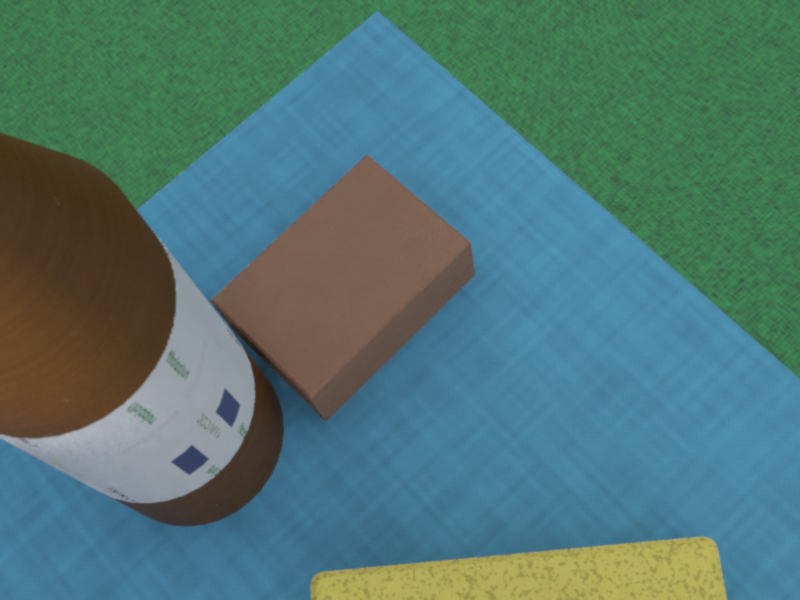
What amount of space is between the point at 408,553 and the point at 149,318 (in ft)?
0.456

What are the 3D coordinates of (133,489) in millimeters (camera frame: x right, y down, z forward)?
(-72, 51, 297)

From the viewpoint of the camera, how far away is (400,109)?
1.304ft

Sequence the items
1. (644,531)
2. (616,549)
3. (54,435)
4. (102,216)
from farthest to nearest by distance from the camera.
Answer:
(644,531), (616,549), (54,435), (102,216)

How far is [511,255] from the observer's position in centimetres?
37.2

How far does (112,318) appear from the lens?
0.734ft

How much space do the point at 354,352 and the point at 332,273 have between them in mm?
27

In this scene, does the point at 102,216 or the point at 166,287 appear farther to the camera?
the point at 166,287

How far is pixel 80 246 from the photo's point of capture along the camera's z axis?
21.5 cm

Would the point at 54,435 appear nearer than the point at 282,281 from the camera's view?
Yes

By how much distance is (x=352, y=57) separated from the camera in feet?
1.338

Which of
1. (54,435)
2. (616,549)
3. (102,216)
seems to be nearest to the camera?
(102,216)

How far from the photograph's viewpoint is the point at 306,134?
398mm

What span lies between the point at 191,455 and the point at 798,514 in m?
0.180

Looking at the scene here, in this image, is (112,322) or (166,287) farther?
(166,287)

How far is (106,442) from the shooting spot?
256mm

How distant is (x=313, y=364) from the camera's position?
336 mm

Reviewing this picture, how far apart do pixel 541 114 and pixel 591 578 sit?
0.940 metres

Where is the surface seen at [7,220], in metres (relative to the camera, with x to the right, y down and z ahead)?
(-0.071, -0.014, 0.199)

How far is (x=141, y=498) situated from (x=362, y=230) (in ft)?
0.351

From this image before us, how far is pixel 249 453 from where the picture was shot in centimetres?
32.7

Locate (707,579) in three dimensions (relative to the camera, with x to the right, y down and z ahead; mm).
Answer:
(83, 76, 299)

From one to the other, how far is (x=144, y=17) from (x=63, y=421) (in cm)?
114.9
